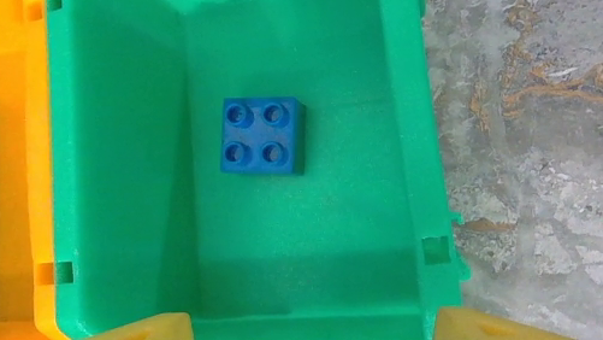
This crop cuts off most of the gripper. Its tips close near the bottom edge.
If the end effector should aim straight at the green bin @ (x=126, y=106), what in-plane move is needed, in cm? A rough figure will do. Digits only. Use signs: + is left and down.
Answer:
[7, -1]
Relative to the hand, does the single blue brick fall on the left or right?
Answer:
left
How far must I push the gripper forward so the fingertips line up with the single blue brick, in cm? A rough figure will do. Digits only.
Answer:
11
